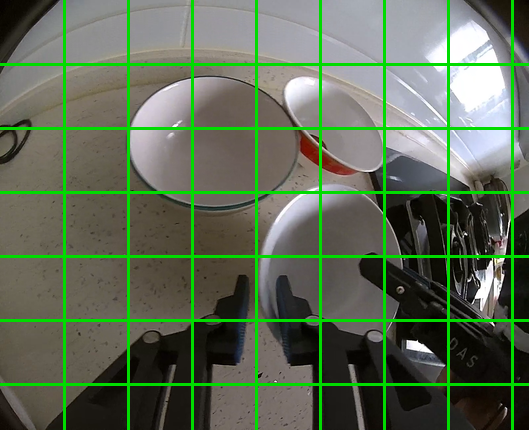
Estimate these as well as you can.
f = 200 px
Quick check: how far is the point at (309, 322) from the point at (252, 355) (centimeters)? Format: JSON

{"answer_cm": 9.3}

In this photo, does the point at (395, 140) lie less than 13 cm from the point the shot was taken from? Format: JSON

{"answer": false}

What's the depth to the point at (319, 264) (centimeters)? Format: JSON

{"answer_cm": 14.6}

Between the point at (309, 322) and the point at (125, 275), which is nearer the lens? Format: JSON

{"answer": "point at (309, 322)"}

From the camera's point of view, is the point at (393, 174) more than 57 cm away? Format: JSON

{"answer": false}

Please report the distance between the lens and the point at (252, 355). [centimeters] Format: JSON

{"answer_cm": 13.7}

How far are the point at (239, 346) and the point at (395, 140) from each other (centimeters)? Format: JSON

{"answer_cm": 40.8}

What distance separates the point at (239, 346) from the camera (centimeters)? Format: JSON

{"answer_cm": 6.7}

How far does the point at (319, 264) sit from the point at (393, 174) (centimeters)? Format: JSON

{"answer_cm": 21.5}

